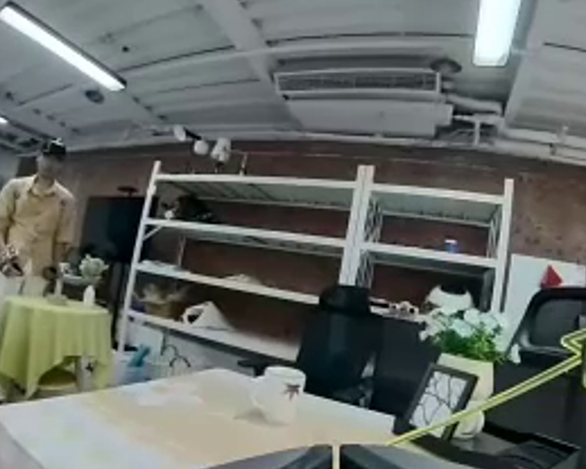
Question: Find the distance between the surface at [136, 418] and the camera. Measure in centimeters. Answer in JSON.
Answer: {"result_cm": 48.2}

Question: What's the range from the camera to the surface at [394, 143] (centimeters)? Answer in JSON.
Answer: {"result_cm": 291.5}

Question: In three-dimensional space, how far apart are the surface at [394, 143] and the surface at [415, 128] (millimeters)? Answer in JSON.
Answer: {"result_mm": 243}

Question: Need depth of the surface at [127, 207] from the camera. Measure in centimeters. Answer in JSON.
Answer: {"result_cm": 349.7}

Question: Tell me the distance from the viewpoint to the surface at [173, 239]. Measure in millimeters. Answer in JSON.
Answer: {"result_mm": 3534}

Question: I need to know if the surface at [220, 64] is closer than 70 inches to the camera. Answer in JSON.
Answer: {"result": false}

